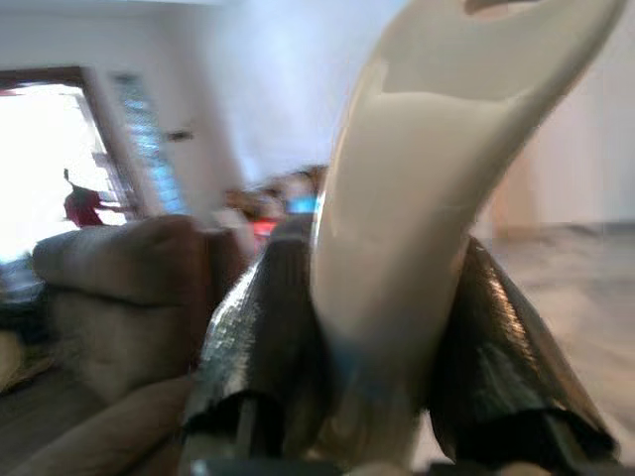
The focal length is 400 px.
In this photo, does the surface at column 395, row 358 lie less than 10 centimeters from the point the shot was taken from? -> Yep
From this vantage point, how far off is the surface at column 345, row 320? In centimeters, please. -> It's roughly 5.9 centimeters from the lens.
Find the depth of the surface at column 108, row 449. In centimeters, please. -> That's 85.6 centimeters.
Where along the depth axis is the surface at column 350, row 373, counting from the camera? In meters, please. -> 0.062 meters, roughly.
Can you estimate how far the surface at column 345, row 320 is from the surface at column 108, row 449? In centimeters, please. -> It comes to 102.1 centimeters.
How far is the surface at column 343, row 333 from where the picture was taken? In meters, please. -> Roughly 0.060 meters.
